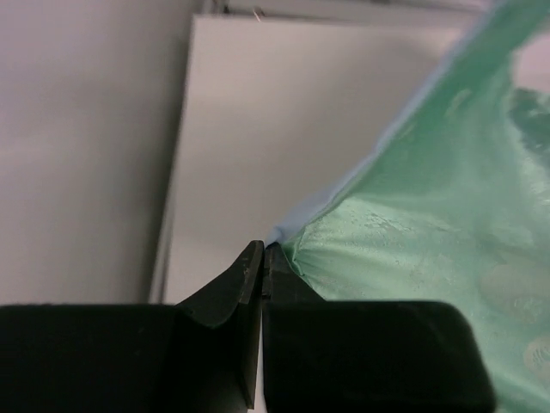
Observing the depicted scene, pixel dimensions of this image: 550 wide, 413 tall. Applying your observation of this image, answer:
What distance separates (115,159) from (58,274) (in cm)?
11.5

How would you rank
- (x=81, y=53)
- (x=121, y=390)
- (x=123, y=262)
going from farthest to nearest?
1. (x=123, y=262)
2. (x=81, y=53)
3. (x=121, y=390)

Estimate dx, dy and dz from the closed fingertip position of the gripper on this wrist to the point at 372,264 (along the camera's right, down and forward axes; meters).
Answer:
(0.082, 0.027, 0.125)

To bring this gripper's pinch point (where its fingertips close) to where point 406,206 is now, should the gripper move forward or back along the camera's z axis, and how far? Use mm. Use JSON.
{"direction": "forward", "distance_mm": 132}

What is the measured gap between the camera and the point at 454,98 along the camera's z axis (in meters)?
0.28

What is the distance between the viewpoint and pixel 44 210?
263mm

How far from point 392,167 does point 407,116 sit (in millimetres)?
46

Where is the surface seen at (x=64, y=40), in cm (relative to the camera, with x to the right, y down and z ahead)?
(-15.7, -12.5, 24.6)

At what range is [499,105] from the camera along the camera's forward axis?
274 mm

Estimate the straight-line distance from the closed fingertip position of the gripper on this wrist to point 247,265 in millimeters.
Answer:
37

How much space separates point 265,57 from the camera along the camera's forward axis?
0.33m

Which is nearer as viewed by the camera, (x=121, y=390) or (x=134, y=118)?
(x=121, y=390)

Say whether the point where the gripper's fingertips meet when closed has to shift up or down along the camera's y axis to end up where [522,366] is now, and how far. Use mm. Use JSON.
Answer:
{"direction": "down", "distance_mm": 102}

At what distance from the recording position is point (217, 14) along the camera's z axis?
35.4 centimetres

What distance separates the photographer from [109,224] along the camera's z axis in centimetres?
33.9

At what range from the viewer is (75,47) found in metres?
0.26

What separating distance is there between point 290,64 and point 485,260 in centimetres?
24.3

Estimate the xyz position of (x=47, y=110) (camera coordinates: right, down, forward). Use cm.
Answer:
(-16.9, -7.4, 24.7)

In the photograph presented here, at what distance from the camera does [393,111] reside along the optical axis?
306 mm

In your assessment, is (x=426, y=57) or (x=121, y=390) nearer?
(x=121, y=390)

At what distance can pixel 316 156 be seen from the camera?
0.32 metres

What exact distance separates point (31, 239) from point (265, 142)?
0.21m

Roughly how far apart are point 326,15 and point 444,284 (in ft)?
0.87

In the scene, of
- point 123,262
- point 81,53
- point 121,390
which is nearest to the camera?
point 121,390

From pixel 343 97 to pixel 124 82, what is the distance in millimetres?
204

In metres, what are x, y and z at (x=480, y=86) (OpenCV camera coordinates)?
(0.166, -0.102, 0.276)

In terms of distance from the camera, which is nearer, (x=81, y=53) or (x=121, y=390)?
(x=121, y=390)
